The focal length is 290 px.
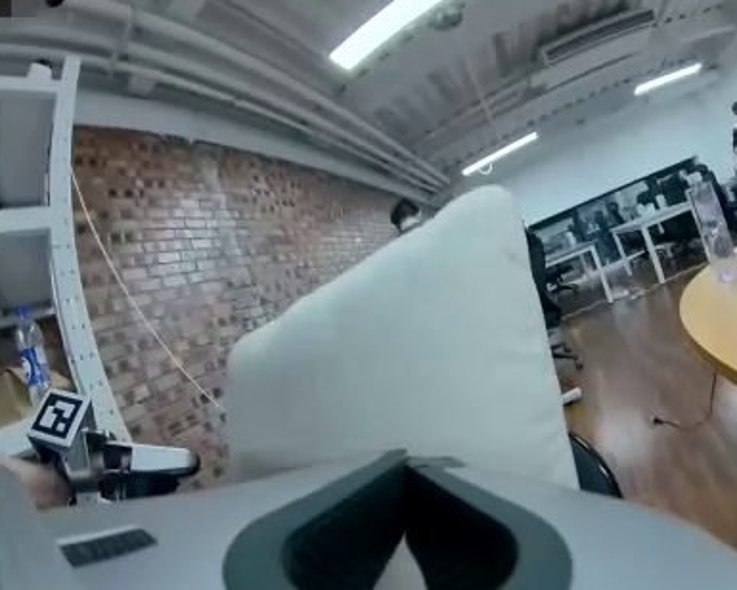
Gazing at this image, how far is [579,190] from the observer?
325.9 cm

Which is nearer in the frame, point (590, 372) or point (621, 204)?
point (590, 372)

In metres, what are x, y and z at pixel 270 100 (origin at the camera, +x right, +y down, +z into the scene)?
(-0.684, -1.308, 1.743)

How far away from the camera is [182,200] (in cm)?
142.2

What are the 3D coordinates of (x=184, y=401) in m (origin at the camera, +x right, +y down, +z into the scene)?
(-0.787, 0.437, 1.096)

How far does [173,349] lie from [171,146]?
1166 mm

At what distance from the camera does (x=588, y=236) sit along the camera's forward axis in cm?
328.8

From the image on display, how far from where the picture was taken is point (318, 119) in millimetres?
2135

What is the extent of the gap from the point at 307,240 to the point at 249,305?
0.76 meters

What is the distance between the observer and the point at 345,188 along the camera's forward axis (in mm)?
2846

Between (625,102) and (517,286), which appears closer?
(517,286)

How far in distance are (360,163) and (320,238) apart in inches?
62.44

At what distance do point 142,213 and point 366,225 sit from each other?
2003 millimetres

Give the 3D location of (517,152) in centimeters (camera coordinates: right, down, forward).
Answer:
(214.6, -214.2, 369.2)

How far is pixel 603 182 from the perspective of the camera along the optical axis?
3023mm

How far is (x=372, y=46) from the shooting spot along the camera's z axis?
55.05 inches

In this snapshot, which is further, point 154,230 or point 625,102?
point 625,102

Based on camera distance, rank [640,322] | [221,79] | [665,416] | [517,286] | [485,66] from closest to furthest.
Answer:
[517,286]
[665,416]
[221,79]
[640,322]
[485,66]

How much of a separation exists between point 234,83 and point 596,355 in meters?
3.11

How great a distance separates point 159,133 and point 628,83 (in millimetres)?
5160

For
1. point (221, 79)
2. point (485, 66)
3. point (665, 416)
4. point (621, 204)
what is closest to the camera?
point (665, 416)

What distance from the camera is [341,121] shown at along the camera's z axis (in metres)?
2.50

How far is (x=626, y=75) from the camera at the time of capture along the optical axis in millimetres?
2399
